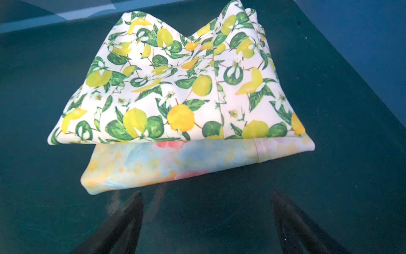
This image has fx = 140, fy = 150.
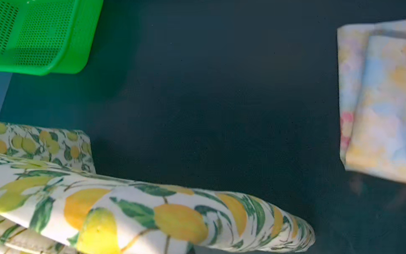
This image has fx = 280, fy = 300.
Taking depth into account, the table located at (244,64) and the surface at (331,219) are 24 centimeters apart.
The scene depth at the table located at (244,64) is 47 centimeters.
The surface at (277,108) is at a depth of 44 centimeters.
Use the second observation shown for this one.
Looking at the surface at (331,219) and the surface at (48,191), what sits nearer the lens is the surface at (48,191).
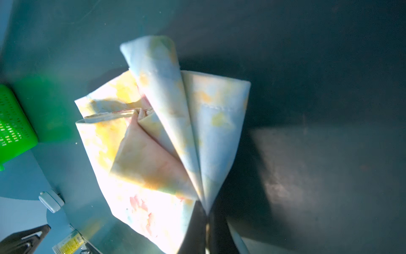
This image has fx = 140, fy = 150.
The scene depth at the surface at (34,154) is 63 centimeters.
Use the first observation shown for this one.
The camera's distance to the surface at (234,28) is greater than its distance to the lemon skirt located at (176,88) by 2 centimeters.
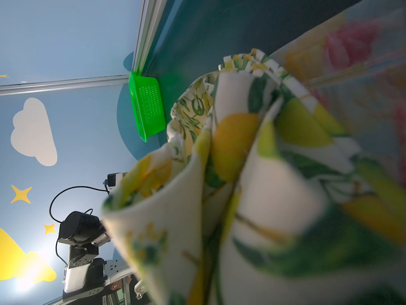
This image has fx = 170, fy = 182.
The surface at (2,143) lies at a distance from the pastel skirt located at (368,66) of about 110 centimeters.
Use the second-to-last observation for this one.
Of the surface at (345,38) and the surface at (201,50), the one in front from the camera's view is the surface at (345,38).
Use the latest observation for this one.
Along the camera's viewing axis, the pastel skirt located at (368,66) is 12 centimeters out.
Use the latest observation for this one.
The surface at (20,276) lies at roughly 76 centimeters from the camera.
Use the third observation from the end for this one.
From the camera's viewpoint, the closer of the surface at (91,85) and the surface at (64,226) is the surface at (64,226).
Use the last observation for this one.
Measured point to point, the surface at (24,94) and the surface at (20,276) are 79 centimeters apart.
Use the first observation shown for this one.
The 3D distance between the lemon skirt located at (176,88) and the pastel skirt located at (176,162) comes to 7 centimeters.
